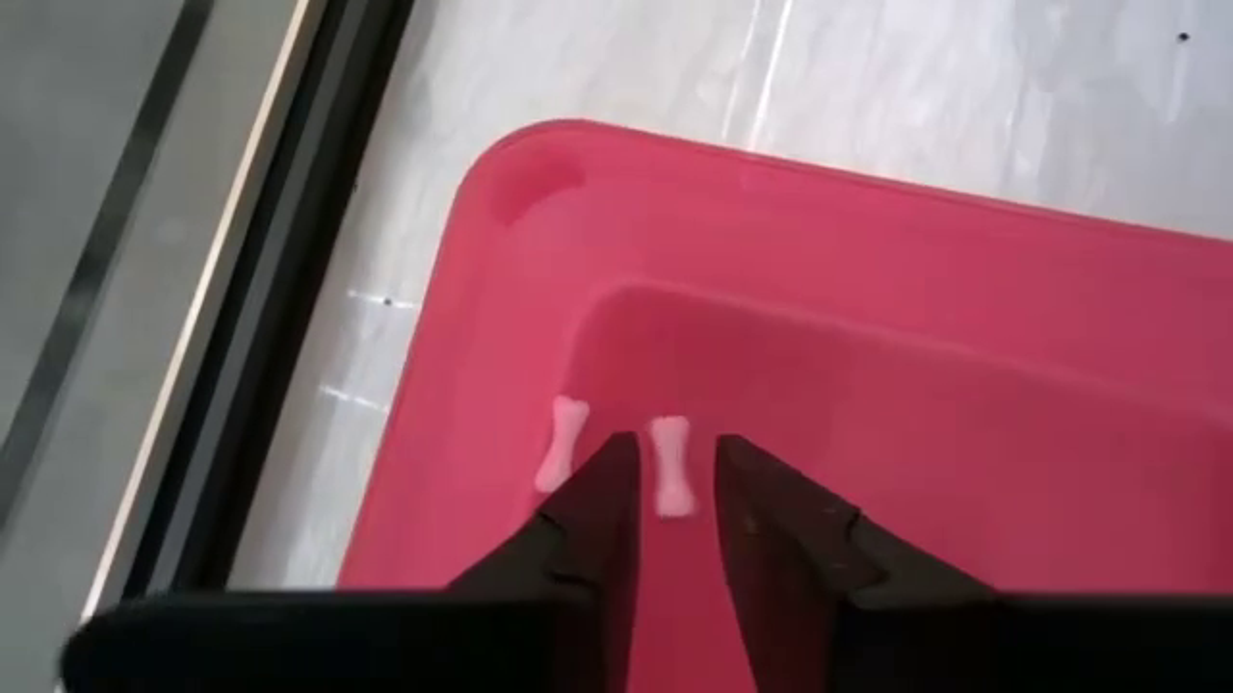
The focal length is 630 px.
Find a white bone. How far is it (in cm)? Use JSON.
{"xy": [669, 426], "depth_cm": 15.8}
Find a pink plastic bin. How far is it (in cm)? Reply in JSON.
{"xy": [960, 347], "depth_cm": 14.9}
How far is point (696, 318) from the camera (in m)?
0.164
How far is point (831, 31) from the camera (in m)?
0.175
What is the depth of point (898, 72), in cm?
17.0
